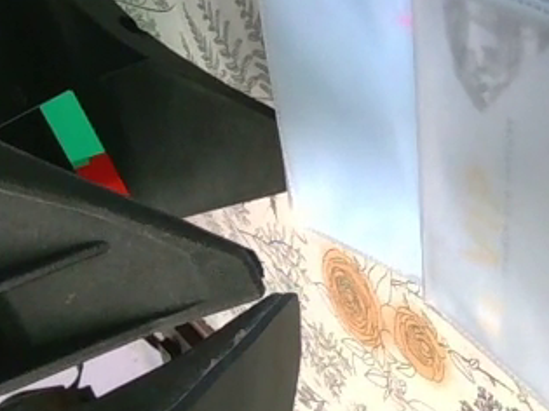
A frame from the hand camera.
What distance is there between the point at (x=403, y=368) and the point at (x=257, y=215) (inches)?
4.1 in.
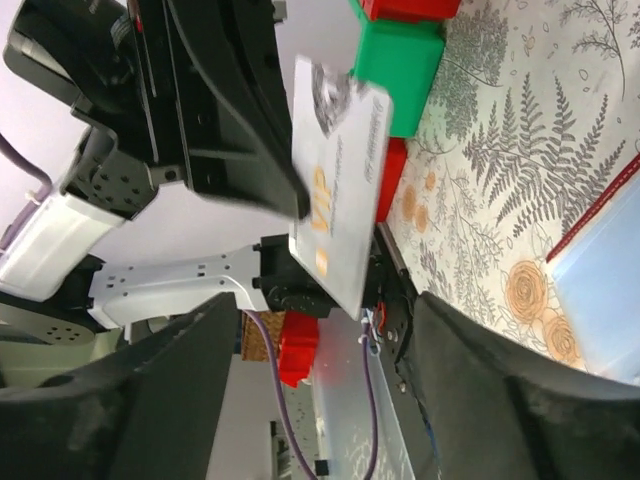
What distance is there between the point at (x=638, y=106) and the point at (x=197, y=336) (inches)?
8.5 in.
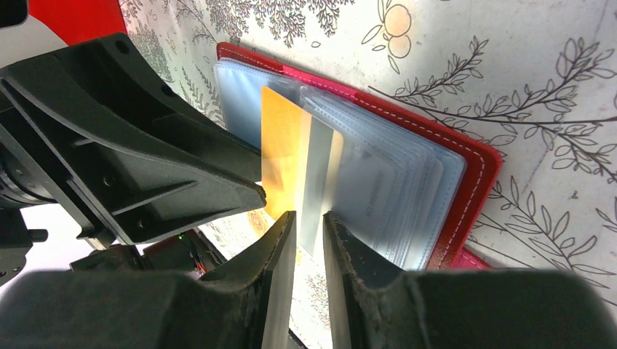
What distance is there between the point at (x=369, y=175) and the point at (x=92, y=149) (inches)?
5.2 in.
